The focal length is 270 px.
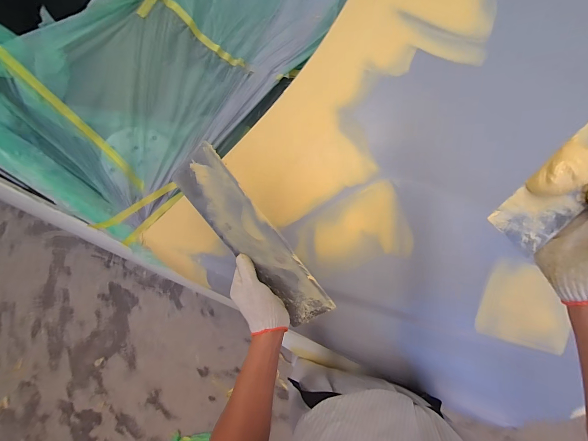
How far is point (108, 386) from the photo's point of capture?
4.329 feet

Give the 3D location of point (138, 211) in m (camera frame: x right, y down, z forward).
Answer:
(-0.347, -0.021, 0.596)

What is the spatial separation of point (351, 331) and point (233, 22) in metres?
0.75

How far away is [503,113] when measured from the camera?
79.7cm

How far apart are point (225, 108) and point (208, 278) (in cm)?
39.4

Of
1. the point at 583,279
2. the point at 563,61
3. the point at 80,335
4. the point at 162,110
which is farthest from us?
the point at 80,335

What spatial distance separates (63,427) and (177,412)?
21.09 inches

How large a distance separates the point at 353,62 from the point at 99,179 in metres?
0.61

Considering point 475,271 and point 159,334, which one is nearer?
point 475,271

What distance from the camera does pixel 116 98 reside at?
0.54m

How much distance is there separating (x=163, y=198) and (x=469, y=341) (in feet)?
2.49

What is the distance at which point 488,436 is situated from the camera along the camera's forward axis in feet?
4.17

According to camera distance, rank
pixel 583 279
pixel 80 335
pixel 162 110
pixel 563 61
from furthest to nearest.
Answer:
pixel 80 335 > pixel 563 61 > pixel 162 110 > pixel 583 279

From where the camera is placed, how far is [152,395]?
1313mm

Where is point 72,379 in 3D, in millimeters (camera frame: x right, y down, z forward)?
(-1077, 774, 1297)

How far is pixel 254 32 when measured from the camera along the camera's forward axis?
617 millimetres

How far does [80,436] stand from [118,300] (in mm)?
634

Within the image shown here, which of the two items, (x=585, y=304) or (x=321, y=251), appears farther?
(x=321, y=251)

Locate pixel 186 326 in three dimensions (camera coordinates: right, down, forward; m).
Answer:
(-0.567, 0.558, 1.398)

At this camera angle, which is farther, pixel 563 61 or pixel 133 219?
pixel 563 61

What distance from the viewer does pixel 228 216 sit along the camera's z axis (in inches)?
17.50

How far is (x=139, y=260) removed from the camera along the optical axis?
634 mm

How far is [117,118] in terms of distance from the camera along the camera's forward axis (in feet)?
1.79
